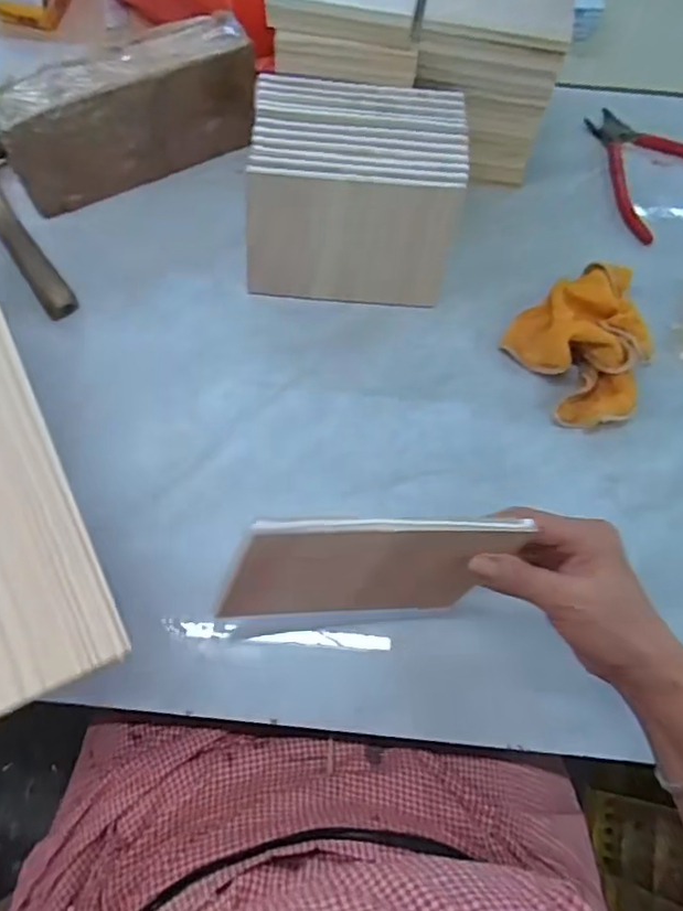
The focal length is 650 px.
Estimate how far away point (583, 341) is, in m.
0.48
